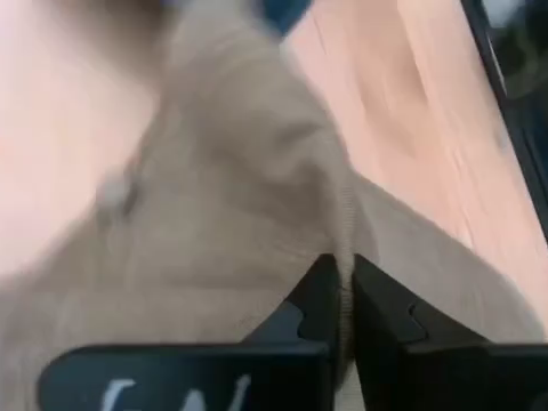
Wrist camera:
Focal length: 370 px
farther-by the point at (16, 379) vs the point at (331, 297) - 68 millimeters
the point at (515, 129) compared to the tan hat near (226, 228), nearer - the tan hat near (226, 228)
the point at (392, 338) range from camera - 61 millimeters
front-most of the point at (351, 89), the point at (276, 161) - the point at (276, 161)
the point at (70, 216) camera distance - 167 millimeters
